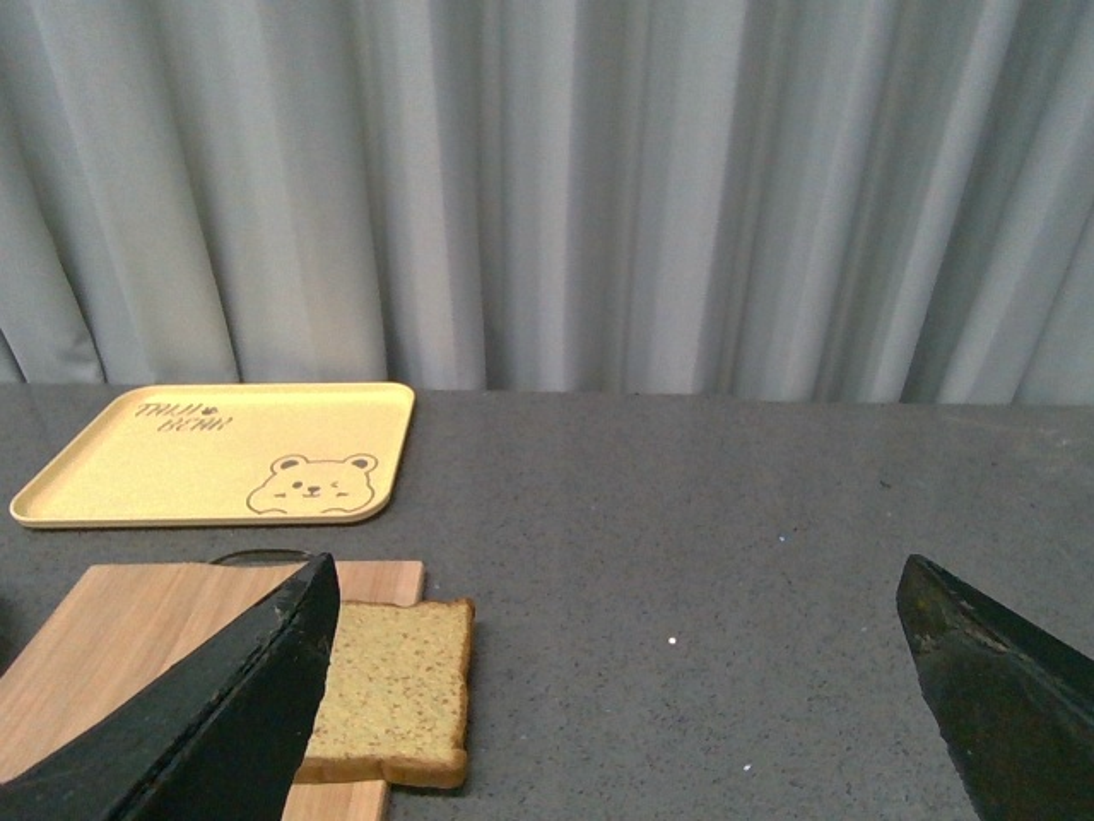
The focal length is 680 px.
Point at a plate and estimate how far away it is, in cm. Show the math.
Pixel: (176, 454)
Edges: (54, 457), (401, 452)
Size in the image = √((401 - 54)² + (457 - 452)²) = 347 px
Actual size ≈ 31.3 cm
Depth = focal length · actual size / size in the image = 680 · 31.3 / 347 = 61.3 cm
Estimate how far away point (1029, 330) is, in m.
0.70
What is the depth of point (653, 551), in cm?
52.9
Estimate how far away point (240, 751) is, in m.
0.07
